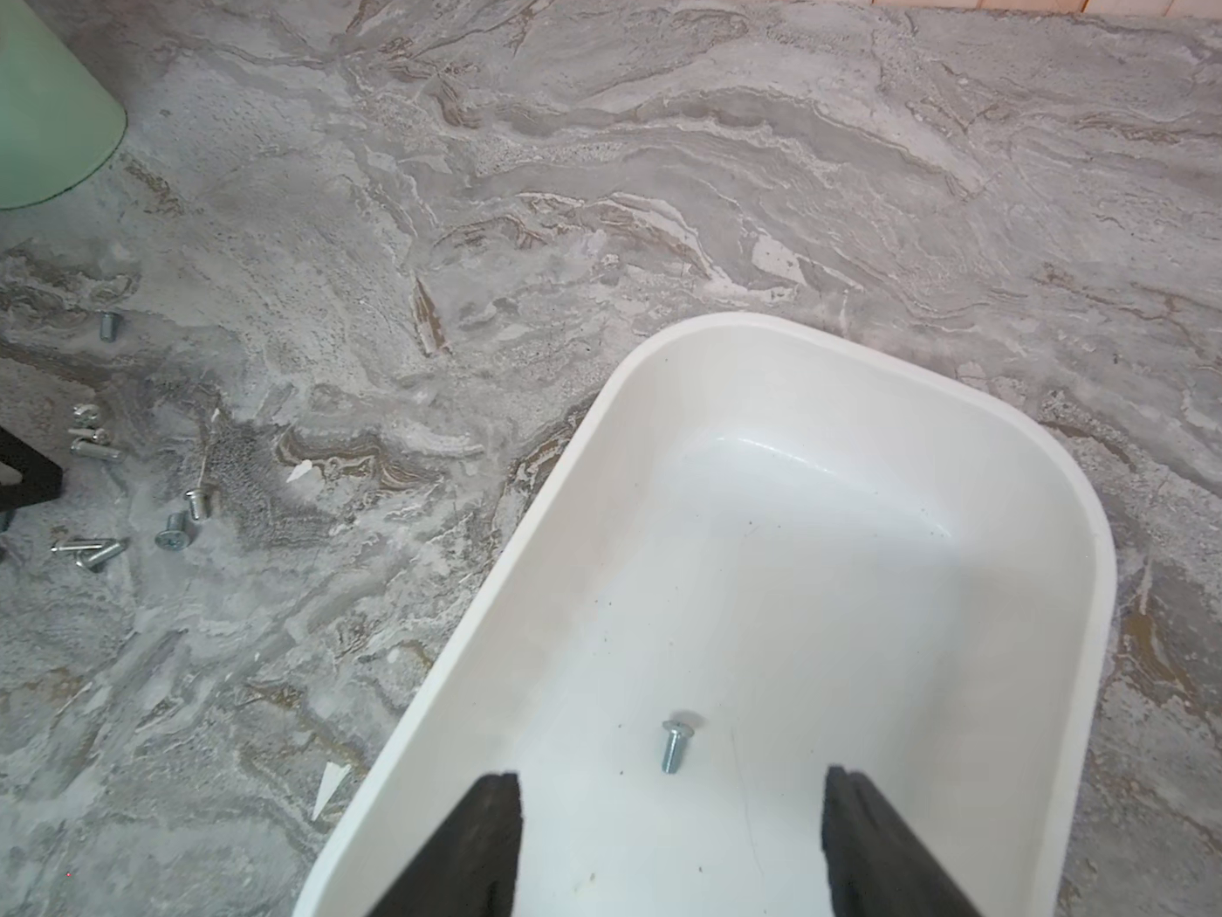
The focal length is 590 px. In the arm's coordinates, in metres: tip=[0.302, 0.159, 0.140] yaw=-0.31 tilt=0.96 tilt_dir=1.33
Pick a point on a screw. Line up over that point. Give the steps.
Screw: at (677, 728)
Spot straight below the gripper: (712, 802)
Error right in the picture ≈ -0.012 m
Error up in the picture ≈ 0.022 m
Picture right, in the arm's axes = (cos(yaw), sin(yaw)) = (cos(-0.31), sin(-0.31)) = (0.952, -0.305)
Picture up, in the arm's axes = (-sin(yaw), cos(yaw)) = (0.305, 0.952)
Move = error right × picture right + error up × picture up = -0.012 × (0.952, -0.305) + 0.022 × (0.305, 0.952) = (-0.005, 0.025) m
Target = tip + move = (0.302, 0.159) + (-0.005, 0.025) = (0.297, 0.184) m
Distance to move = √((-0.005)² + 0.025²) = 0.025 m
Lined up before the move (within 0.02 m)? 0.025 ≥ 0.02, so no
